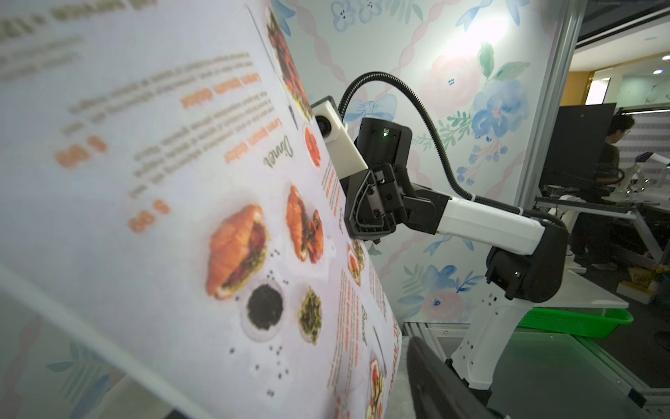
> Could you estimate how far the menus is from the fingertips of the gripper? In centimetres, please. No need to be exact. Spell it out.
seven centimetres
